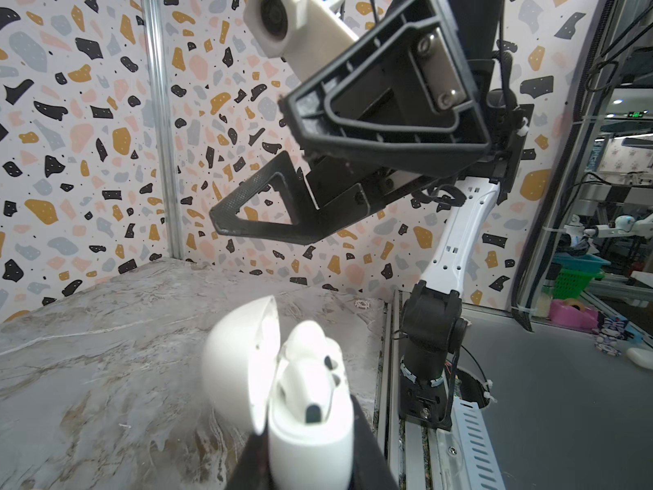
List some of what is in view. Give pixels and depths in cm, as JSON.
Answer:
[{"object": "small white plastic earbuds", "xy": [312, 373], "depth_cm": 6.7}]

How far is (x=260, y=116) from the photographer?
30.47 inches

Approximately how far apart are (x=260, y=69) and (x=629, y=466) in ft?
3.215

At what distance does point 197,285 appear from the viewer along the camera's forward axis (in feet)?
2.307

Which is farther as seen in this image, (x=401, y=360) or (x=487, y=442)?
(x=401, y=360)

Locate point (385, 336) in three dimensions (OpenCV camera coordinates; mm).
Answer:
(122, 181, 579)

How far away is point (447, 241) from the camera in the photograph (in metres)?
0.447

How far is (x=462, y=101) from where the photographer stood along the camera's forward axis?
11.3cm

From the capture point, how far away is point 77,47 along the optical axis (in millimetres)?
586

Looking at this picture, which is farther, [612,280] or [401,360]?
[612,280]

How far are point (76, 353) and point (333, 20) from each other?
588mm

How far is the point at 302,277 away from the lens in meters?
0.854

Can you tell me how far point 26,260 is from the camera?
53.2cm

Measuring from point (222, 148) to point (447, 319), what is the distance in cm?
74.0

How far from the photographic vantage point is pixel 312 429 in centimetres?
5.9

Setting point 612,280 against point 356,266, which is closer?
point 356,266

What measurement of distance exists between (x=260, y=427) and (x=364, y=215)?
13.1 cm

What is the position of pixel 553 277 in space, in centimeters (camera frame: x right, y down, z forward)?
(55.2, 7.5, 70.9)
